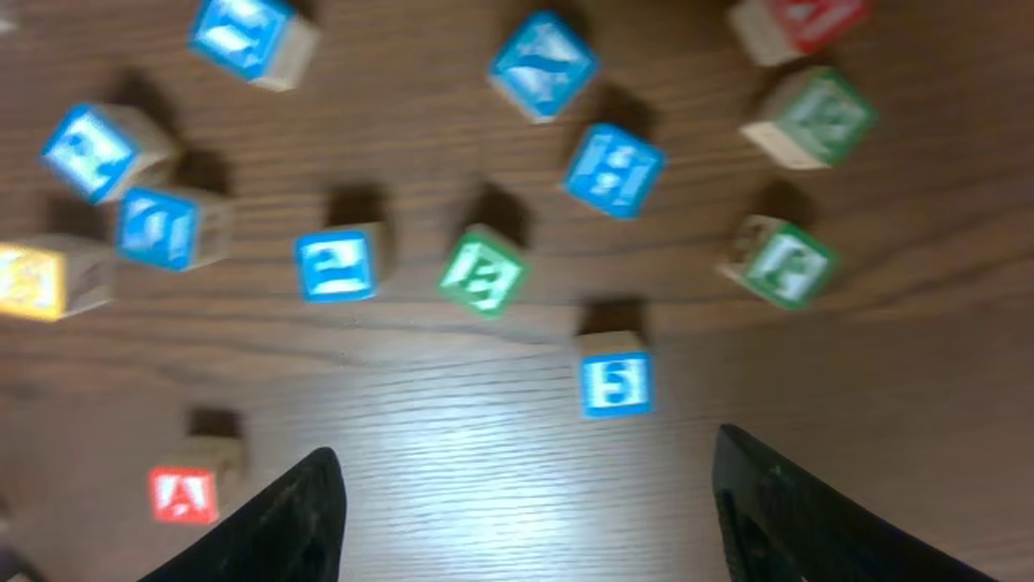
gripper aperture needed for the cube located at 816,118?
~3.9 centimetres
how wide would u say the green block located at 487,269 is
~3.2 centimetres
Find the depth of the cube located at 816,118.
~20.9 centimetres
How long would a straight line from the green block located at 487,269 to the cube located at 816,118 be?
~14.7 centimetres
